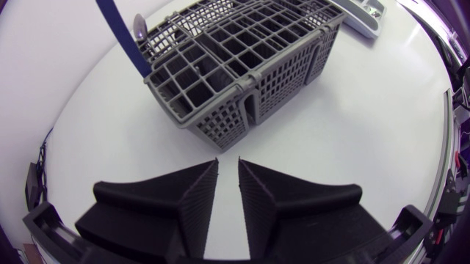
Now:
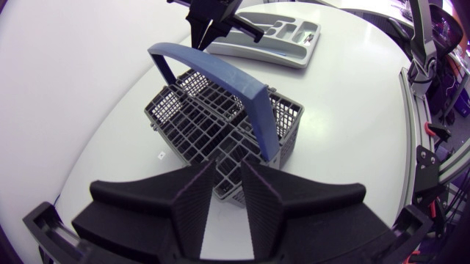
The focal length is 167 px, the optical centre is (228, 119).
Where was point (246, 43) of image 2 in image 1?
out of view
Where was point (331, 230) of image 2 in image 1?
on the gripper
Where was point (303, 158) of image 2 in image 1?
[370, 136]
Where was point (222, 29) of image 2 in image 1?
out of view
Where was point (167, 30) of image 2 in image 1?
out of view
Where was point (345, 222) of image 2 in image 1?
on the gripper
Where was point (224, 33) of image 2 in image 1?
out of view
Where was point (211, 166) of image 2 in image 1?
on the gripper
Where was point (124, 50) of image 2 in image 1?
out of view
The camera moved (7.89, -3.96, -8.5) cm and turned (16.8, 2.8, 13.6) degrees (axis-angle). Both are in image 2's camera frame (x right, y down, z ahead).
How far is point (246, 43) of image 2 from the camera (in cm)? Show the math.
Match in image 1: out of view, so can't triangulate
Depth ≈ 50.8 cm
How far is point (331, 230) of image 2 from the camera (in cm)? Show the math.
Match in image 1: it moves with the camera, so can't triangulate
Depth ≈ 2.8 cm
